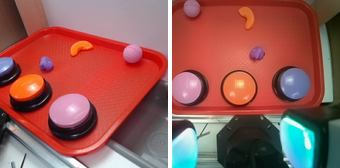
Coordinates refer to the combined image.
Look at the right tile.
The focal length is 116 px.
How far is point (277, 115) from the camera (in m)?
0.288
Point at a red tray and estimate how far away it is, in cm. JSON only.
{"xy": [203, 42], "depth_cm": 29.5}
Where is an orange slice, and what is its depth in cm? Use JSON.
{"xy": [247, 17], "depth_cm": 28.8}
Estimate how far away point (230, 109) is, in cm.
27.8
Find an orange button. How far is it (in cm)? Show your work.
Position in the image: (238, 88)
Endpoints: (221, 88), (257, 88)
Size in pixels = 257 - 221 = 36 px
Actual size ≈ 8.1 cm
Depth = focal length · actual size / size in pixels = 116 · 8.1 / 36 = 26.1 cm
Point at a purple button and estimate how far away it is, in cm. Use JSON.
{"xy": [293, 83], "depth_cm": 25.4}
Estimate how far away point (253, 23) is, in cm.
29.1
